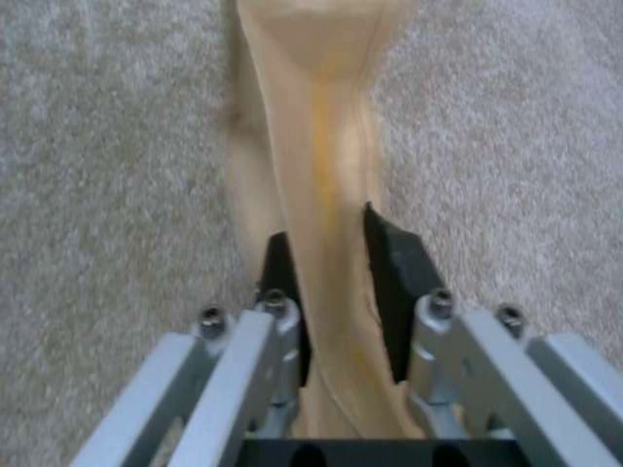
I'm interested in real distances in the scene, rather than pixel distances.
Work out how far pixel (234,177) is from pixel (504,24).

31.4 centimetres

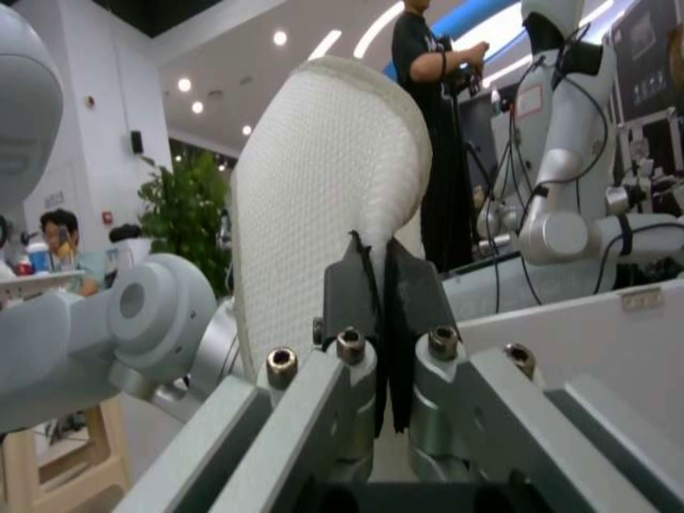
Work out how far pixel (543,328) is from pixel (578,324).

4.3 centimetres

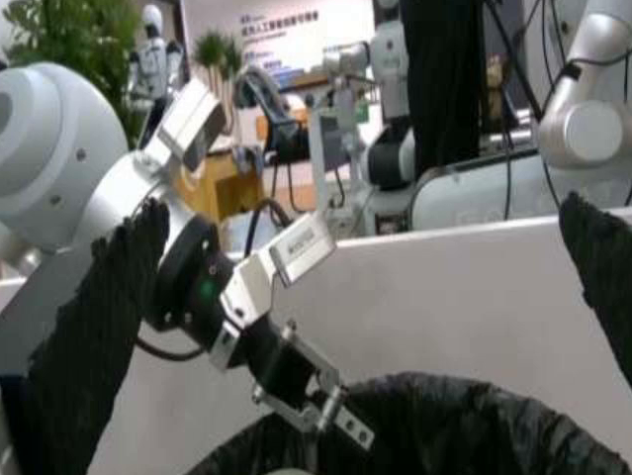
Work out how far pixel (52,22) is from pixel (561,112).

371.4 centimetres

